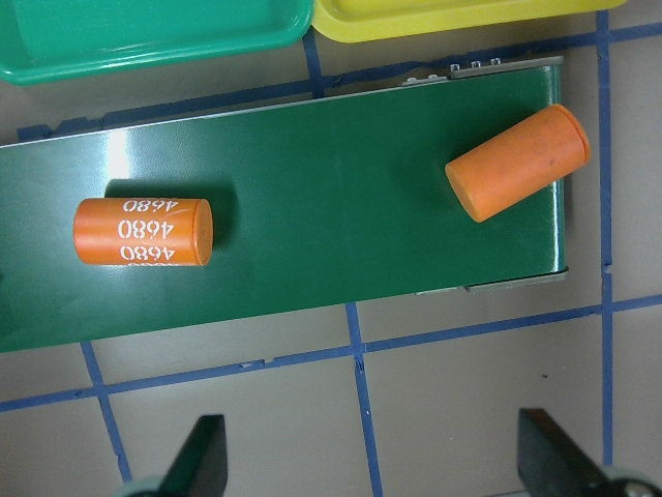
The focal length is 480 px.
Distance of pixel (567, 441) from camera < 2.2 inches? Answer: no
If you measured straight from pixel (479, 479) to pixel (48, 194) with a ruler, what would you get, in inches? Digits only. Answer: 18.8
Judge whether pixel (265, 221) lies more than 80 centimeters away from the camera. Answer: no
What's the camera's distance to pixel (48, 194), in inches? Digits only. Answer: 13.4
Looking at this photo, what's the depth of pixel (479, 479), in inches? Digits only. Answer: 19.6
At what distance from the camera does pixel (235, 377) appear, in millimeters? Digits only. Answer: 457
